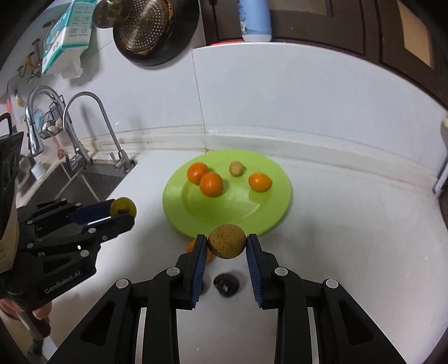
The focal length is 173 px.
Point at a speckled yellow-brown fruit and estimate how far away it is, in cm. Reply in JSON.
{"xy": [227, 241], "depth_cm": 11.0}
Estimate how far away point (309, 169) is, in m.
0.33
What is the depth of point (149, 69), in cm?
29.4
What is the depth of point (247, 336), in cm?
14.1
